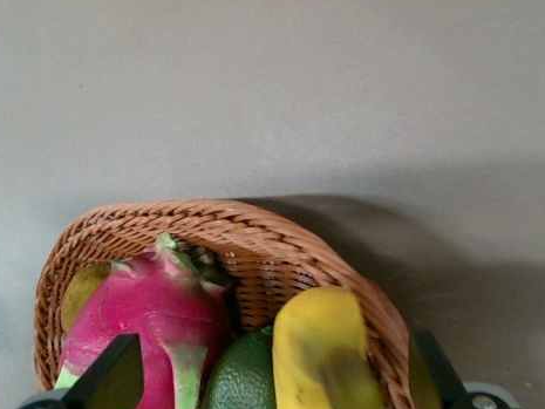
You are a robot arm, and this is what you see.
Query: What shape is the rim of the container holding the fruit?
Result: The part of the rim in view is curved, like part of an oval.
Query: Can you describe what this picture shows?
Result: A woven brown basket holding a pink dragon fruit, a dark green avocado and a yellow fruit sits on a plain grey surface, with dark gripper fingers at the bottom edge.
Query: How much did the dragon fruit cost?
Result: The photo can't tell us that.
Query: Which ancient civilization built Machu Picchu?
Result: The Inca.
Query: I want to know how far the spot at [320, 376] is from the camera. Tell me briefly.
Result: Depth: 14.7 centimetres.
